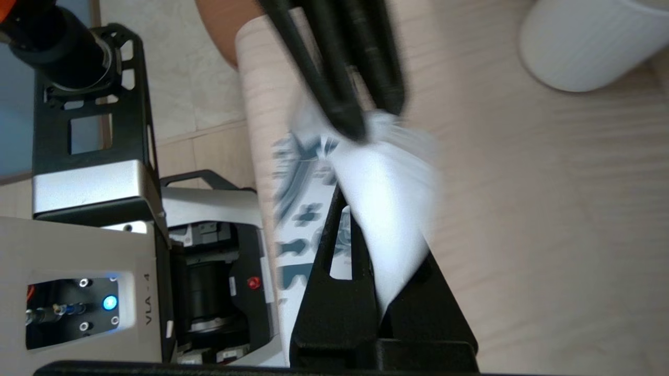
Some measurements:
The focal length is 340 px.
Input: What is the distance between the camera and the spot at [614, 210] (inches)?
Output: It's about 9.8 in away.
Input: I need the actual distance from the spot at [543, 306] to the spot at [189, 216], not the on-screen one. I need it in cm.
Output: About 78.4 cm.
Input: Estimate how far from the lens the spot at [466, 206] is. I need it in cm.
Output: 25.9 cm, roughly.
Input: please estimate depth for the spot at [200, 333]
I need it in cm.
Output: Around 80.7 cm.
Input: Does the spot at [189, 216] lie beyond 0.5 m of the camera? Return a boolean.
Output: true
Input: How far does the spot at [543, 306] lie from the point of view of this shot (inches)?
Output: Roughly 9.1 in.
